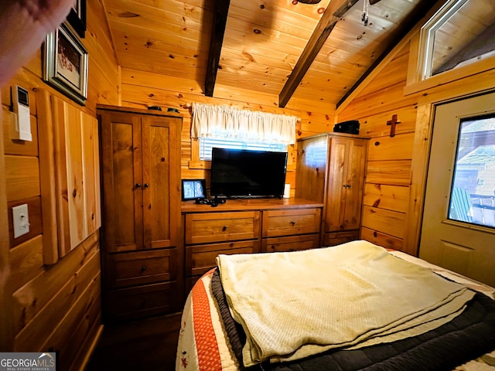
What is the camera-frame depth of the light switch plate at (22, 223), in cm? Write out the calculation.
Edges: (19, 205), (22, 236)
Physical span across the line of sight ≈ 11.8 cm
Span in pixels = √((22 - 19)² + (236 - 205)²) = 31 px
Focal length ≈ 200 px
Distance = focal length · physical span / span in pixels = 200 · 11.8 / 31 = 76.1 cm
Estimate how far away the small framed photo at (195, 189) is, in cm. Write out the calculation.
Edges: (181, 190), (206, 190)
Physical span across the line of sight ≈ 28.2 cm
Span in pixels = 206 - 181 = 25 px
Distance = focal length · physical span / span in pixels = 200 · 28.2 / 25 = 225.6 cm
